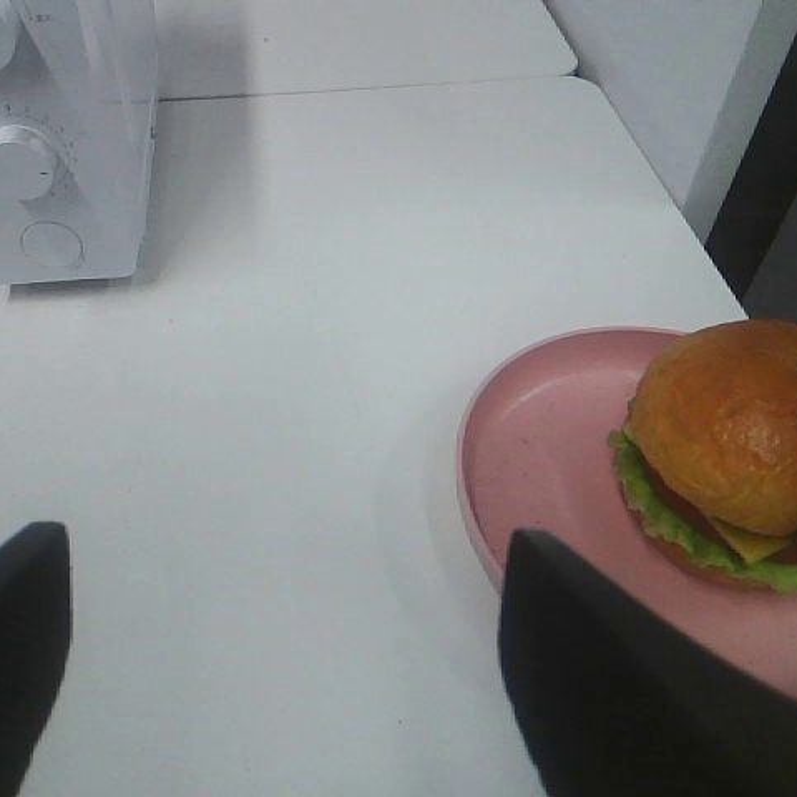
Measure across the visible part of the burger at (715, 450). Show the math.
Actual span: about 11.4 cm
Endpoints: (715, 326), (715, 580)
Span in the image = 580 - 326 = 254 px
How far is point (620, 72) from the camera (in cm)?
64.1
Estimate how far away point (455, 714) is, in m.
0.342
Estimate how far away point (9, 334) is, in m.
0.504
